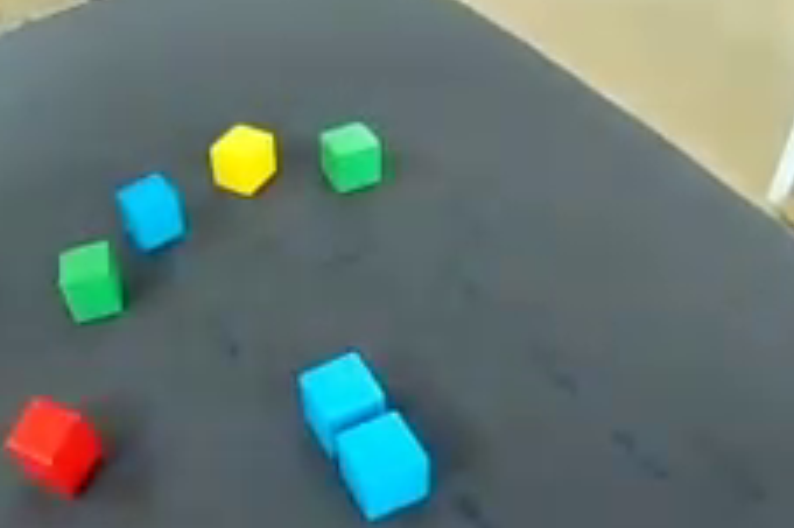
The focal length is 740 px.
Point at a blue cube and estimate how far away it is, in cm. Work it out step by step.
Position in the image: (383, 456)
Endpoints: (364, 425), (405, 506)
Apparent span = sqrt((405 - 364)**2 + (506 - 425)**2) = 91 px
Real span ~ 3.9 cm
Distance = focal length * real span / apparent span = 740 * 3.9 / 91 = 31.7 cm
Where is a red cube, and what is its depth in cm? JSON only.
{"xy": [54, 445], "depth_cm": 28.3}
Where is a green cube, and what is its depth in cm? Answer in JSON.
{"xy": [351, 148], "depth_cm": 44.2}
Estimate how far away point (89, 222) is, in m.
0.423
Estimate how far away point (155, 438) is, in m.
0.326
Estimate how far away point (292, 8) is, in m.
0.636
